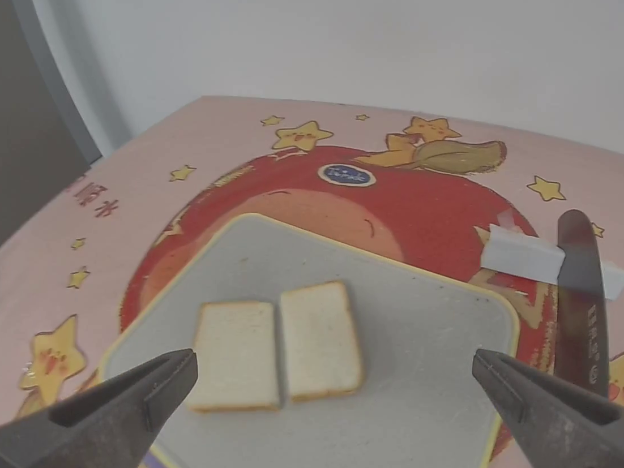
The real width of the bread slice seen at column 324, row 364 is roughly 5cm.
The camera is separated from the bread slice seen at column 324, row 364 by 16cm.
